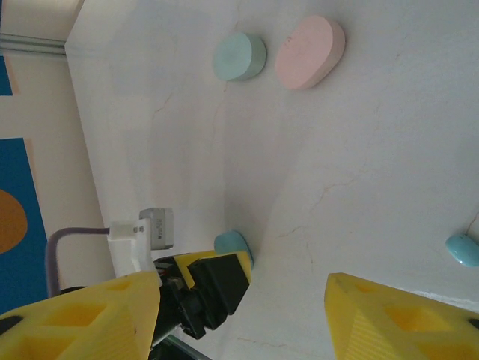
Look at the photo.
The forward offset of the light blue pebble-shaped charging case seen at column 240, row 55 from the gripper's fingertips along the gripper's pointing direction is twenty-three centimetres.
Seen from the wrist camera, the light blue pebble-shaped charging case seen at column 240, row 55 sits off the gripper axis vertically, at five centimetres up.
